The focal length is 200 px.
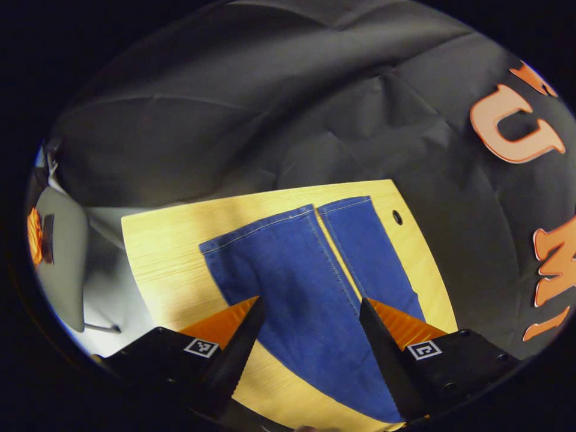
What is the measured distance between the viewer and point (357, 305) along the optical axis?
0.315m

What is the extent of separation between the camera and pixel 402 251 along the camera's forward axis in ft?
1.640

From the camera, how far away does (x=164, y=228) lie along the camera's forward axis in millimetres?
222

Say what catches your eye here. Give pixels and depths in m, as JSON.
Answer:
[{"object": "light wooden table", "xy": [170, 252], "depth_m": 0.213}, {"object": "cuffs", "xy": [304, 213], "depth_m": 0.354}, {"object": "blue jeans", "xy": [302, 282], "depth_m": 0.288}]

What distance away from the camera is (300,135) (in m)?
0.752

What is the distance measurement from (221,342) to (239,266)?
7.09 inches

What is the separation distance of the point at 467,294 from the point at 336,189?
2.545ft

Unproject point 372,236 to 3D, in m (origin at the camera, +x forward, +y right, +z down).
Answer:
(0.435, 0.205, 0.057)

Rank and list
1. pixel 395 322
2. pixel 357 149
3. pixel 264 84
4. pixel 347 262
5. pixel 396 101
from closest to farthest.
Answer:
pixel 395 322 < pixel 347 262 < pixel 264 84 < pixel 396 101 < pixel 357 149

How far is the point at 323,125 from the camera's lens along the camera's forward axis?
0.701m

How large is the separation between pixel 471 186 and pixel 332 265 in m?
0.589

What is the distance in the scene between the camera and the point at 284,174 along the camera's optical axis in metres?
0.912

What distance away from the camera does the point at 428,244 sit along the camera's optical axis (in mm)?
639

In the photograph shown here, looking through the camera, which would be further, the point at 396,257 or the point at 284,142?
the point at 284,142

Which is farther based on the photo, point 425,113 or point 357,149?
point 357,149

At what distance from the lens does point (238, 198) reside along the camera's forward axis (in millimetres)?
304

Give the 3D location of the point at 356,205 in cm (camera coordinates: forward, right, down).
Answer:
(45.3, 16.8, -3.0)

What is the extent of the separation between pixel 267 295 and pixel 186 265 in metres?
0.120
